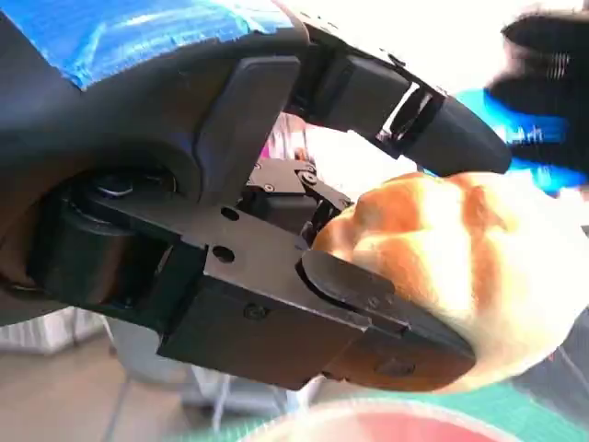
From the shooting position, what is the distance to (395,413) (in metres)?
0.222

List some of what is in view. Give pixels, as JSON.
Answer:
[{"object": "roll", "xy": [460, 259]}]

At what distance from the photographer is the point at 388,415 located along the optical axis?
22.3cm
